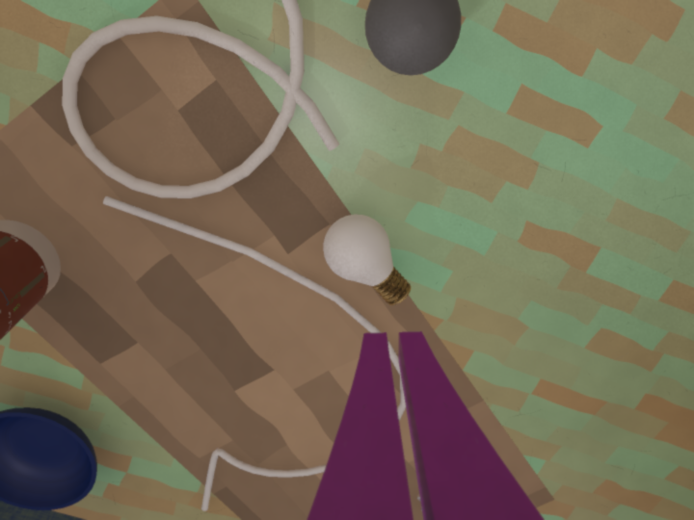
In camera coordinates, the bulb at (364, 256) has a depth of 27.4 cm.
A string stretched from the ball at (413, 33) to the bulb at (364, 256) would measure 10.7 cm.
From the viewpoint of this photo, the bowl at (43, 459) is 36.8 cm away.
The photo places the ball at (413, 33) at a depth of 22.4 cm.
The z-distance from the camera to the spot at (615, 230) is 31.0 cm.
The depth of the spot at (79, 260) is 31.0 cm.
